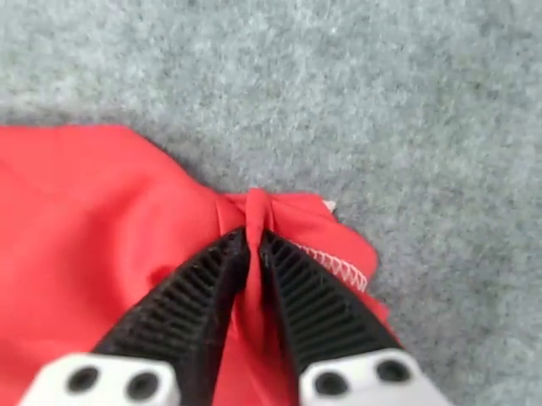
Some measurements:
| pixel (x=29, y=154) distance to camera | 0.120 m. |
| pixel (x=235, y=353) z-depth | 0.130 m. |
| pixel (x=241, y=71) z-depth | 0.119 m. |
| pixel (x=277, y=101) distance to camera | 0.122 m. |
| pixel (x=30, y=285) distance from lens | 0.122 m. |
